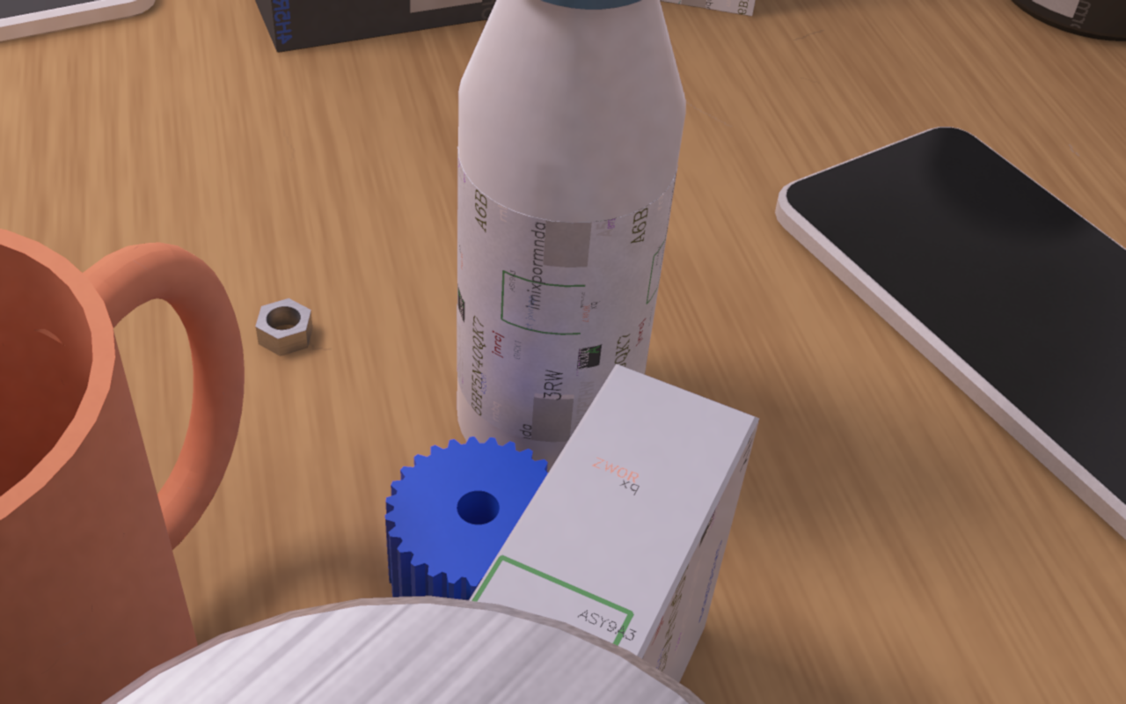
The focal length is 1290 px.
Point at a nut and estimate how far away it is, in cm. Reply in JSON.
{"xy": [281, 317], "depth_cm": 33.7}
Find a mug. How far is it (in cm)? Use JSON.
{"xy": [97, 480], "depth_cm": 17.8}
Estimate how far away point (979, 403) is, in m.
0.332
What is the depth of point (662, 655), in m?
0.222
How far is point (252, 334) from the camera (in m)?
0.336
